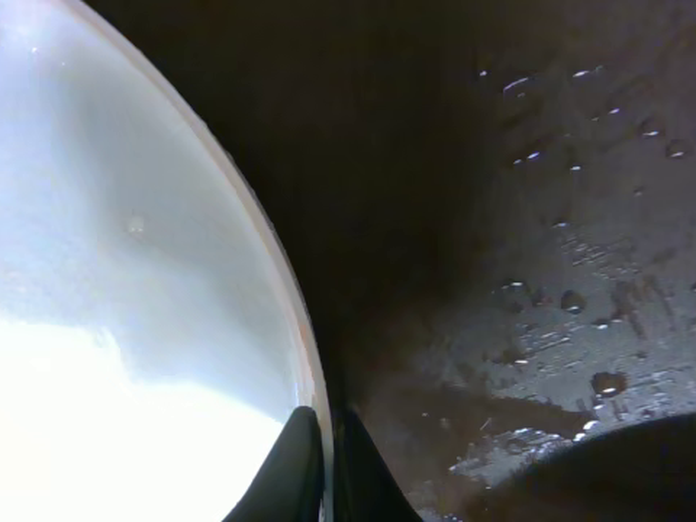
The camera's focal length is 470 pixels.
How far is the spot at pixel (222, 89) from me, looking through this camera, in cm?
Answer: about 9.1 cm
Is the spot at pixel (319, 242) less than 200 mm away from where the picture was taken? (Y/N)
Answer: Y
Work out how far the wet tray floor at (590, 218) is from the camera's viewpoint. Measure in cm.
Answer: about 8.4 cm
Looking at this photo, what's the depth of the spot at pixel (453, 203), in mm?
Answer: about 88 mm
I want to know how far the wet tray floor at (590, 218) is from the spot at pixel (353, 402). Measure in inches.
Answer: about 2.3 in
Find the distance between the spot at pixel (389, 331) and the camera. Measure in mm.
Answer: about 97 mm
